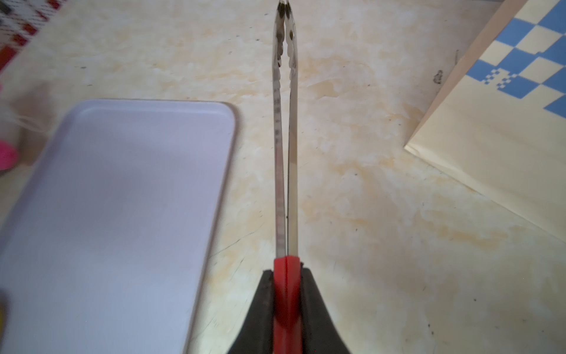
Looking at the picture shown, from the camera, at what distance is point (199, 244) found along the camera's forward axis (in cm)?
21.6

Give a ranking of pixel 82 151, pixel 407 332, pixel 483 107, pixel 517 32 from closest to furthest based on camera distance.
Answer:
pixel 517 32 → pixel 483 107 → pixel 407 332 → pixel 82 151

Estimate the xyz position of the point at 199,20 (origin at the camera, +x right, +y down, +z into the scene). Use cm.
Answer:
(-15.4, -25.1, 34.9)

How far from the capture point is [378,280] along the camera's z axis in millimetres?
188

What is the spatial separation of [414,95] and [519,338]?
0.777 ft

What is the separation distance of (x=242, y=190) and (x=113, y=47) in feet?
1.192

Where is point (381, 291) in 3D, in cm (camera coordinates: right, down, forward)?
(8.8, 10.3, 18.5)

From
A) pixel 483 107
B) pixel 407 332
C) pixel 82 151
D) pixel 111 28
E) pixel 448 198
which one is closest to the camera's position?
pixel 483 107

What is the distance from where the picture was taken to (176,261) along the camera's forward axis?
8.36 inches

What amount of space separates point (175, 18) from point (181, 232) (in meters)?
0.361

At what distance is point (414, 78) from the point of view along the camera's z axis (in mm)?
256

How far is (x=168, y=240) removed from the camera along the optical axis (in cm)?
22.1

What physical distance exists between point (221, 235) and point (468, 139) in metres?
0.245

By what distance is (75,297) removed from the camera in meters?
0.212

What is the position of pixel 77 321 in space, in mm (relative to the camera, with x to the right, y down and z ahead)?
(-217, 143, 204)

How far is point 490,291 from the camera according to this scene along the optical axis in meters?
0.175

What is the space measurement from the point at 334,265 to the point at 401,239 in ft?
0.232

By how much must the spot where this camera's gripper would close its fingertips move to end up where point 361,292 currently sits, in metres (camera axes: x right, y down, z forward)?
(0.071, 0.054, 0.092)

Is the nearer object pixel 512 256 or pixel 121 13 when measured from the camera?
pixel 512 256

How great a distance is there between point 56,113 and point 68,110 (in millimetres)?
19

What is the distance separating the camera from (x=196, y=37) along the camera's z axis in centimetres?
33.4

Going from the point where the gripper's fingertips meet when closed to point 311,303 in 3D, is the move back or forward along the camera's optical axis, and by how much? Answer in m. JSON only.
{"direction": "back", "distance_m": 0.028}

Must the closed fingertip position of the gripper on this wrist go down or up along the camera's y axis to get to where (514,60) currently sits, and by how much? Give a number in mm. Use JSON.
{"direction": "up", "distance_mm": 109}

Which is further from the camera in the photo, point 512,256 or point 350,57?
point 350,57

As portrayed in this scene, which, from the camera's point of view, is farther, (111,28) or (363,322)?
(111,28)

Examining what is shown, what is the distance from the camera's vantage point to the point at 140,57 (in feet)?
1.094

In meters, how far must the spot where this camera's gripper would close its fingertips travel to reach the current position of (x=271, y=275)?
0.012
